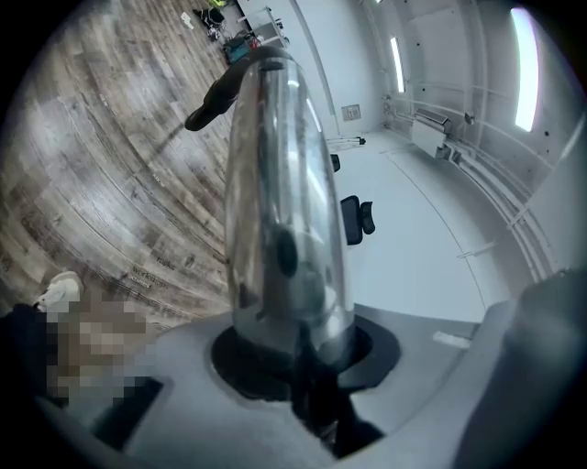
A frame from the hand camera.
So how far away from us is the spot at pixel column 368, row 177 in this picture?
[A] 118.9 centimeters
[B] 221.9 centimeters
B
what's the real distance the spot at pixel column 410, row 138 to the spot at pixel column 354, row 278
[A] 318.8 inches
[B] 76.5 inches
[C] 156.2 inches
C
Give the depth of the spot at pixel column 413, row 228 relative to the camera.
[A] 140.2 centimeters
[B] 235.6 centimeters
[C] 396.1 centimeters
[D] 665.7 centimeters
A
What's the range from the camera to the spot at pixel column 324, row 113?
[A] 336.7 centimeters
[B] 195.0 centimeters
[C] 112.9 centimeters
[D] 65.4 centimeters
A
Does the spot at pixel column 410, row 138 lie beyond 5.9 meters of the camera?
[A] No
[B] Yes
A
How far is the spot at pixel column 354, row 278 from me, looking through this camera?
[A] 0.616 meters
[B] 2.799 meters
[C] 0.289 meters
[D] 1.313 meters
D
